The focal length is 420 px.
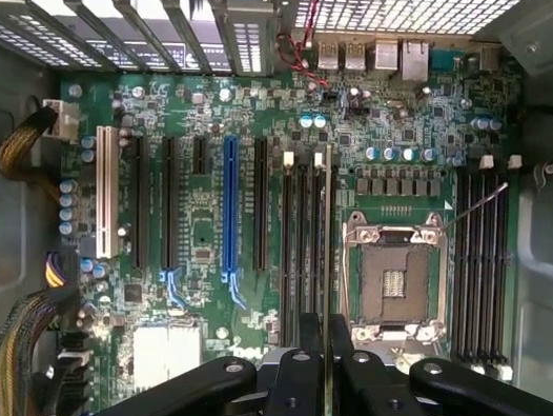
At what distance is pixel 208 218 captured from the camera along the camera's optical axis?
28.8 centimetres

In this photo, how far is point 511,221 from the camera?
0.29 metres

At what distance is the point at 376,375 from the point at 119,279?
0.759ft

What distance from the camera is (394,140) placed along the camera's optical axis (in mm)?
287

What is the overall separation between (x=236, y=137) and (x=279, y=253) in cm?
8.5

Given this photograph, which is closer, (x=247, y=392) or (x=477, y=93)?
(x=247, y=392)

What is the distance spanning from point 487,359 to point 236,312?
7.14 inches

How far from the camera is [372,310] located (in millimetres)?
292

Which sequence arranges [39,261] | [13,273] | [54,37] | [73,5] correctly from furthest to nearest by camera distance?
[39,261]
[13,273]
[54,37]
[73,5]

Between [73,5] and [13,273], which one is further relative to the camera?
[13,273]

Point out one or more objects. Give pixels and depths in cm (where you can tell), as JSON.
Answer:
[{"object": "empty processor socket", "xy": [394, 279], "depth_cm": 29.1}, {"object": "ram", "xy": [326, 354]}]

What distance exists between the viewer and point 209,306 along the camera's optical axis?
291mm

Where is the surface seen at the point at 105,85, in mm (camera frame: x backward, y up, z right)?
(-281, 83, -115)

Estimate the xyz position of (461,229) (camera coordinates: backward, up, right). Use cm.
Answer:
(-28.8, -1.5, 13.1)

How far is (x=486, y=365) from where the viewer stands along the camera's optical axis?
0.936 ft

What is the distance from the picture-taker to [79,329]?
28.8cm

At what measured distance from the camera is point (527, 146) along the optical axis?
11.11 inches

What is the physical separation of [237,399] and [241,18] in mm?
155
